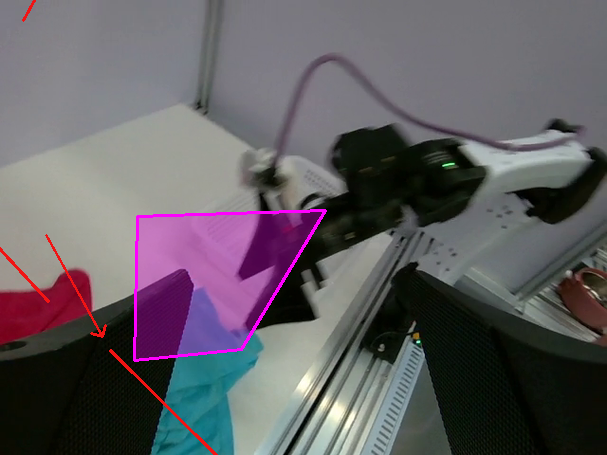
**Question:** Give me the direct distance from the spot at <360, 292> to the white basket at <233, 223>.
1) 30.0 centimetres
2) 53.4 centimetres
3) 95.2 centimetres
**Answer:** 1) 30.0 centimetres

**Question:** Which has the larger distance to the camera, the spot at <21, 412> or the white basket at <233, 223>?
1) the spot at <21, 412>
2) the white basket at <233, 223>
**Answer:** 2) the white basket at <233, 223>

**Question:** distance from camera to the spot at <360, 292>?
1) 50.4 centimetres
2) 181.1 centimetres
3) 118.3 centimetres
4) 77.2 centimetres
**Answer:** 4) 77.2 centimetres

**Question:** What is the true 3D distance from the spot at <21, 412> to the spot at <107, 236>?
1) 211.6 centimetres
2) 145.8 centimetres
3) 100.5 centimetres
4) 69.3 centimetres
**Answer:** 4) 69.3 centimetres

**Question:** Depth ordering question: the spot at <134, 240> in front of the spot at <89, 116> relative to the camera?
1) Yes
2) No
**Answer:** 1) Yes

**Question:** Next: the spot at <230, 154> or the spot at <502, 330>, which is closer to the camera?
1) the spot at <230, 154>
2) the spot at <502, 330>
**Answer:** 2) the spot at <502, 330>

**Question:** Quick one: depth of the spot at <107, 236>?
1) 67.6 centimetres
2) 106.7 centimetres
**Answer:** 1) 67.6 centimetres

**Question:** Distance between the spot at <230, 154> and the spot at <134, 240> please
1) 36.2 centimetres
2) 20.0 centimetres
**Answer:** 1) 36.2 centimetres

